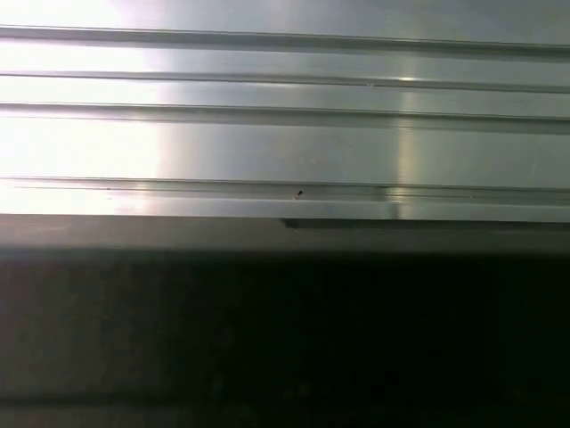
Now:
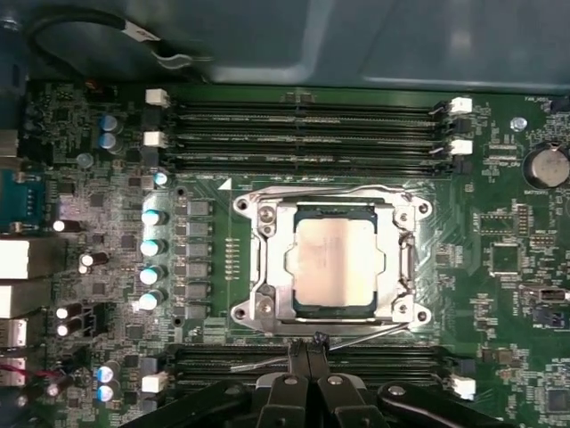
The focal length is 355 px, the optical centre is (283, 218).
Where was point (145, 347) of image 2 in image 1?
out of view
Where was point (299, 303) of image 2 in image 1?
out of view
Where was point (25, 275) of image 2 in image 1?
out of view
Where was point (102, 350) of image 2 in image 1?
out of view
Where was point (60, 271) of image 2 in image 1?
out of view
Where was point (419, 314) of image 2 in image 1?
out of view
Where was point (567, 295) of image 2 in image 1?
out of view
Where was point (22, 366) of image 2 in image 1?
out of view
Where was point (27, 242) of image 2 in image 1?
out of view
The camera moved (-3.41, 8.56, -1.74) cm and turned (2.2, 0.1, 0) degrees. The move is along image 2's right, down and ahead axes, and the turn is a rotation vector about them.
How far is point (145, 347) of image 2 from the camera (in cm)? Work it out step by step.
Same point in image 1: out of view, so can't triangulate
Estimated depth ~ 18.1 cm
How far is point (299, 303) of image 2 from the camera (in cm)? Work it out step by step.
Same point in image 1: out of view, so can't triangulate
Estimated depth ~ 17.9 cm
